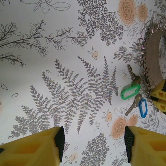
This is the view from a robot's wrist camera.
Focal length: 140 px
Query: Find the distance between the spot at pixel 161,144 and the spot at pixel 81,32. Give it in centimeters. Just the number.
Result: 13.9
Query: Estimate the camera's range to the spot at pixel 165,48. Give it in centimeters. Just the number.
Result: 29.0
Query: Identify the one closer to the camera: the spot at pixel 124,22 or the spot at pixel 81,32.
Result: spot at pixel 81,32
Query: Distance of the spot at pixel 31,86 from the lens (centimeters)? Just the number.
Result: 13.9
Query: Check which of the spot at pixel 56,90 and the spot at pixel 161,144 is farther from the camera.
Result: spot at pixel 56,90
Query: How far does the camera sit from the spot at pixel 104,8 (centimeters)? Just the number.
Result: 17.5
